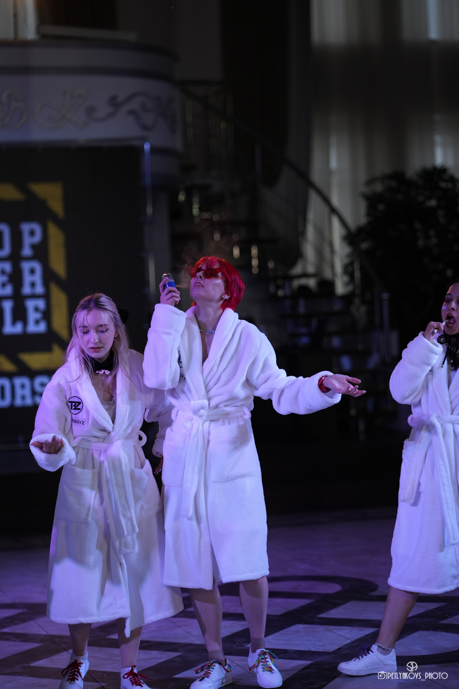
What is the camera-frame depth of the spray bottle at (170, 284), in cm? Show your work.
Opposite edges: (170, 273), (175, 304)
Physical size across the line of sight ≈ 12.0 cm
Apparent size = √((175 − 170)² + (304 − 273)²) = 31 px
Focal length ≈ 1620 px
Depth = focal length × physical size ÷ apparent size = 1620 × 12.0 ÷ 31 = 627.1 cm
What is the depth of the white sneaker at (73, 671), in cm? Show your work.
Opposite edges: (87, 653), (81, 688)
Physical size across the line of sight ≈ 14.4 cm
Apparent size = √((87 − 81)² + (688 − 653)²) = 36 px
Depth = focal length × physical size ÷ apparent size = 1620 × 14.4 ÷ 36 = 648.0 cm
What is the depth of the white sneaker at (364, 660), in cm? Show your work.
Opposite edges: (337, 665), (396, 658)
Physical size across the line of sight ≈ 23.6 cm
Apparent size = √((396 − 337)² + (665 − 658)²) = 59 px
Depth = focal length × physical size ÷ apparent size = 1620 × 23.6 ÷ 59 = 648.0 cm
